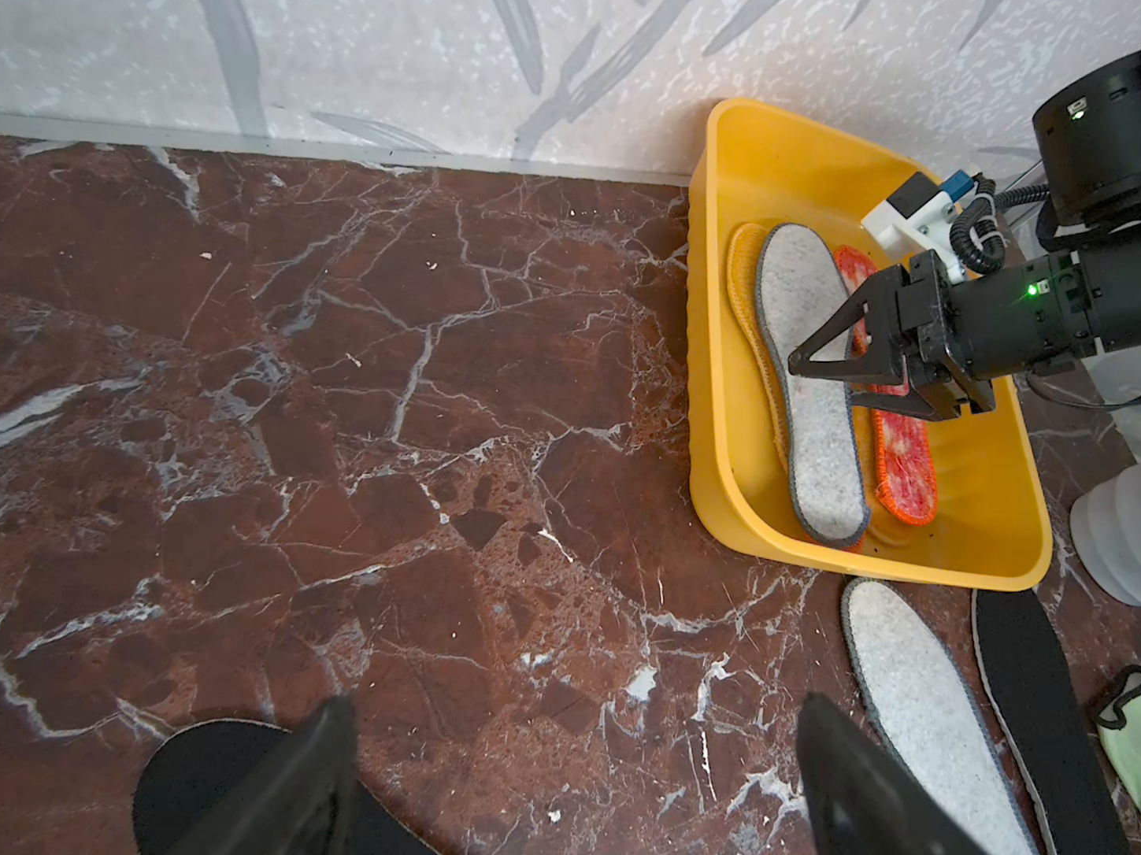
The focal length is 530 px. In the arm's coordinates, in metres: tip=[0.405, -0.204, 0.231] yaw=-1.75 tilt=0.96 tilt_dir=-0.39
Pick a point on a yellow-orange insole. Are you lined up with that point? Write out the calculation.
Yellow-orange insole: at (745, 274)
Where the gripper would land, going straight down: (462, 712)
Gap right in the picture ≈ 0.188 m
Gap up in the picture ≈ 0.289 m
Picture right, in the arm's axes = (cos(yaw), sin(yaw)) = (cos(-1.75), sin(-1.75)) = (-0.178, -0.984)
Picture up, in the arm's axes = (-sin(yaw), cos(yaw)) = (0.984, -0.178)
Move = gap right × picture right + gap up × picture up = 0.188 × (-0.178, -0.984) + 0.289 × (0.984, -0.178) = (0.251, -0.236) m
Target = tip + move = (0.405, -0.204) + (0.251, -0.236) = (0.656, -0.440) m
Distance to move = √(0.251² + (-0.236)²) = 0.345 m
Lined up (within 0.02 m)? 0.345 ≥ 0.02, so no
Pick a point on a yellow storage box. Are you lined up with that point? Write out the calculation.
Yellow storage box: at (990, 527)
Where the gripper would land, going straight down: (462, 712)
Gap right in the picture ≈ 0.359 m
Gap up in the picture ≈ 0.110 m
Picture right, in the arm's axes = (cos(yaw), sin(yaw)) = (cos(-1.75), sin(-1.75)) = (-0.178, -0.984)
Picture up, in the arm's axes = (-sin(yaw), cos(yaw)) = (0.984, -0.178)
Move = gap right × picture right + gap up × picture up = 0.359 × (-0.178, -0.984) + 0.110 × (0.984, -0.178) = (0.044, -0.373) m
Target = tip + move = (0.405, -0.204) + (0.044, -0.373) = (0.449, -0.577) m
Distance to move = √(0.044² + (-0.373)²) = 0.376 m
Lined up (within 0.02 m)? 0.376 ≥ 0.02, so no
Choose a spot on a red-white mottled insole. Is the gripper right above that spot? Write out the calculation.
Red-white mottled insole: at (909, 468)
Where the gripper would land, going straight down: (462, 712)
Gap right in the picture ≈ 0.313 m
Gap up in the picture ≈ 0.152 m
Picture right, in the arm's axes = (cos(yaw), sin(yaw)) = (cos(-1.75), sin(-1.75)) = (-0.178, -0.984)
Picture up, in the arm's axes = (-sin(yaw), cos(yaw)) = (0.984, -0.178)
Move = gap right × picture right + gap up × picture up = 0.313 × (-0.178, -0.984) + 0.152 × (0.984, -0.178) = (0.094, -0.335) m
Target = tip + move = (0.405, -0.204) + (0.094, -0.335) = (0.499, -0.539) m
Distance to move = √(0.094² + (-0.335)²) = 0.348 m
Lined up (within 0.02 m)? 0.348 ≥ 0.02, so no
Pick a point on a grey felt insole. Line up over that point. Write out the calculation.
Grey felt insole: at (821, 460)
Where the gripper would land, going straight down: (462, 712)
Gap right in the picture ≈ 0.231 m
Gap up in the picture ≈ 0.146 m
Picture right, in the arm's axes = (cos(yaw), sin(yaw)) = (cos(-1.75), sin(-1.75)) = (-0.178, -0.984)
Picture up, in the arm's axes = (-sin(yaw), cos(yaw)) = (0.984, -0.178)
Move = gap right × picture right + gap up × picture up = 0.231 × (-0.178, -0.984) + 0.146 × (0.984, -0.178) = (0.103, -0.253) m
Target = tip + move = (0.405, -0.204) + (0.103, -0.253) = (0.508, -0.457) m
Distance to move = √(0.103² + (-0.253)²) = 0.273 m
Lined up already (within 0.02 m)? 0.273 ≥ 0.02, so no
